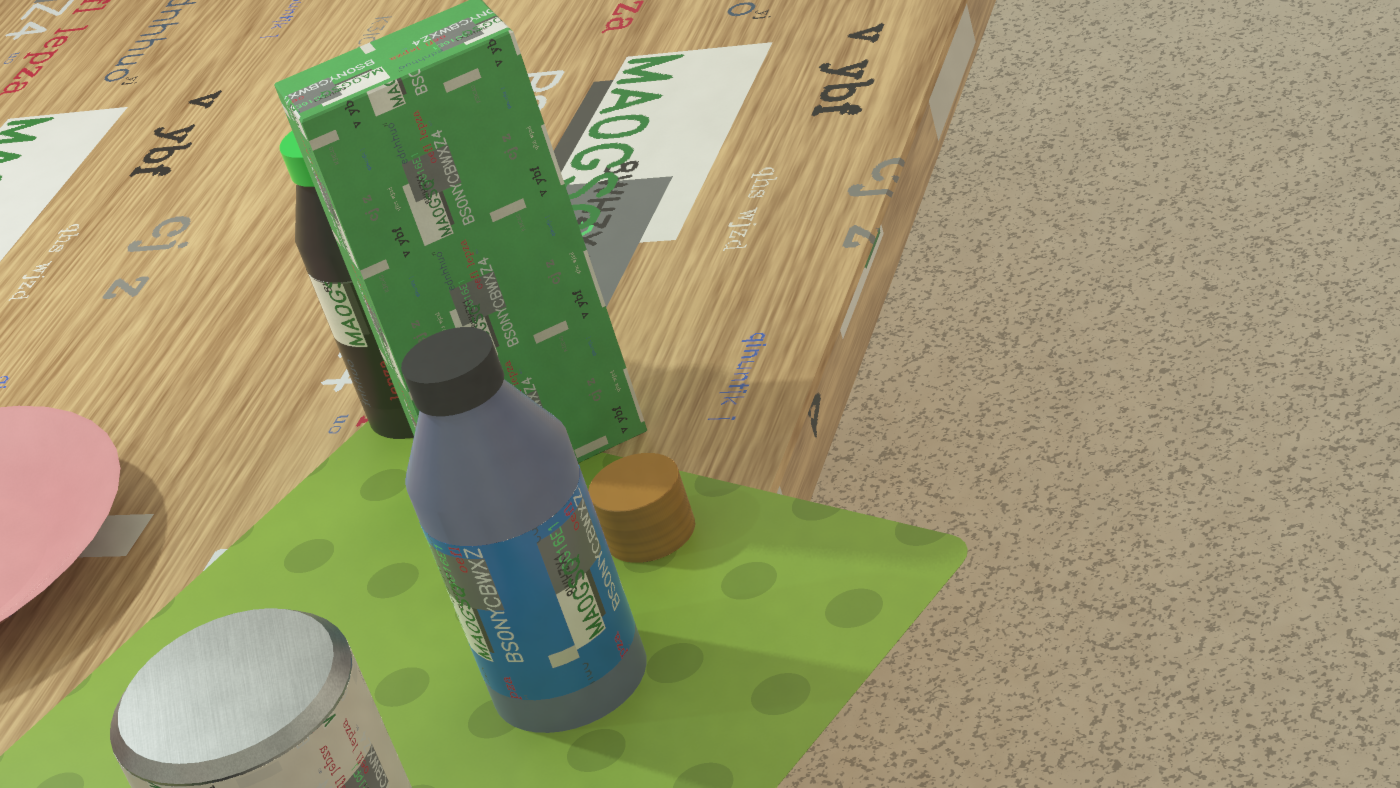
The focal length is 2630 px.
1. From the camera, how far is the bottle near (517, 540)?
Options: 141.3 cm | 238.7 cm | 49.5 cm | 83.7 cm
83.7 cm
2. Length of the straight line joining the box near (462, 214) and the cylinder near (642, 507)?
Options: 12.3 cm | 32.7 cm | 20.0 cm | 53.2 cm
12.3 cm
3. What's the depth to the cylinder near (642, 507)?
Options: 93.1 cm | 27.3 cm | 50.4 cm | 14.8 cm
93.1 cm
4. Who's closer to the camera, point (445, 526) or point (389, 514)?
Options: point (445, 526) | point (389, 514)
point (445, 526)
5. Along the viewing direction, how far away is point (1213, 6)?
Options: 175.6 cm | 246.1 cm
246.1 cm
6. how far away is the box near (462, 214) from the camera in this shot
Options: 48.8 cm | 93.9 cm
93.9 cm
7. Is it point (723, 139) or point (304, 682) that's closer to the camera?
Options: point (723, 139) | point (304, 682)
point (304, 682)
